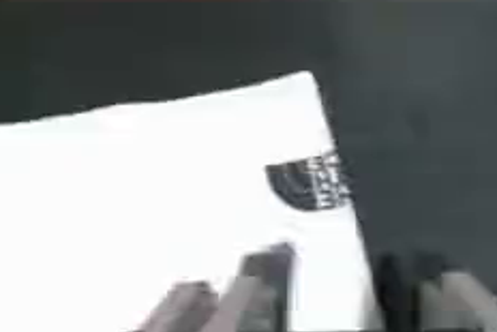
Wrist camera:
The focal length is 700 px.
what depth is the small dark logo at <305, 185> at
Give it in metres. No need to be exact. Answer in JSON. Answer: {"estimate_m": 0.24}
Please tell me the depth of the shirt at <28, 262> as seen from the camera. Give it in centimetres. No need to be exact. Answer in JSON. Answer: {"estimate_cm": 22}
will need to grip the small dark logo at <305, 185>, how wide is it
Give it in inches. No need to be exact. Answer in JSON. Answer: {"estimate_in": 1}
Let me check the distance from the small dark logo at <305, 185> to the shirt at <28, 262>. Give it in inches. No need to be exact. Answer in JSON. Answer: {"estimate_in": 4}
